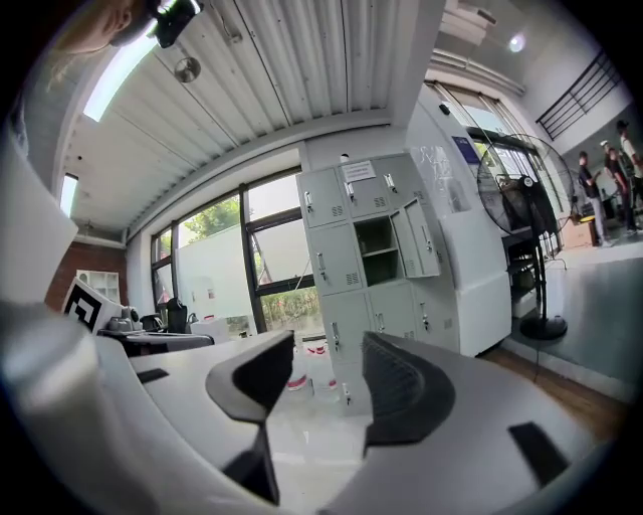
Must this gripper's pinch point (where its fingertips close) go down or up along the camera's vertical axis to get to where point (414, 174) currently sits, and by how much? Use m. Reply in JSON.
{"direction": "up", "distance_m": 0.650}

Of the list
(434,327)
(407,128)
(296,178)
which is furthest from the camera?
(407,128)

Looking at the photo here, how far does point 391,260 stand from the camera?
3.700ft

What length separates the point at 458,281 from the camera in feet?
2.546

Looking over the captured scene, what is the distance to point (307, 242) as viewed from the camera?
0.984 metres

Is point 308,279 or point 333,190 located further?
point 308,279

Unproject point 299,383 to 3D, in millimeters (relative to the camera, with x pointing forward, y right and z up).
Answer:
(1078, -208, -1094)

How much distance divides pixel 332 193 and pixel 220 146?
1799mm

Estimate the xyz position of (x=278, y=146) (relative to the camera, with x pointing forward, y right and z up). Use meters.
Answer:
(1.585, -0.556, 1.364)

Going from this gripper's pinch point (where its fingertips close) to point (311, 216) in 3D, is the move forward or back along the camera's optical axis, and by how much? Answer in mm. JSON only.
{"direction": "forward", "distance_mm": 893}

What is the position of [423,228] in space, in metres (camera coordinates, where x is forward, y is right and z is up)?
(0.701, 0.518, 0.147)

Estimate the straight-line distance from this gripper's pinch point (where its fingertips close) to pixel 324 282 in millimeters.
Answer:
841

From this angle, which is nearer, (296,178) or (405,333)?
(405,333)

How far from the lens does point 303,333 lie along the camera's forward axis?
1.646 meters

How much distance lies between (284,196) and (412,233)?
5.389 feet

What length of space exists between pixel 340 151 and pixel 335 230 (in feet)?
3.831

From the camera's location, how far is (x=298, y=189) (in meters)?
1.037

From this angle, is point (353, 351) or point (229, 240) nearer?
point (353, 351)

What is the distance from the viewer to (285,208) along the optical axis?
185.6cm

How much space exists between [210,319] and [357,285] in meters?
1.548

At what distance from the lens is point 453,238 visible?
78.0cm

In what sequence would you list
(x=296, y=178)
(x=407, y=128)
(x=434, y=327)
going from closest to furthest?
1. (x=434, y=327)
2. (x=296, y=178)
3. (x=407, y=128)

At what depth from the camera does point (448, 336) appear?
2.530 ft

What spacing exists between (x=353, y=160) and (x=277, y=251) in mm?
1294

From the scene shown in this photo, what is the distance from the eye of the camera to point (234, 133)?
1384mm

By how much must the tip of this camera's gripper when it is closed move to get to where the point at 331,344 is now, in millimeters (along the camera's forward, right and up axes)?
(784, 52, -506)

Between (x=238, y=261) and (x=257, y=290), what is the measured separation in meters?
0.489
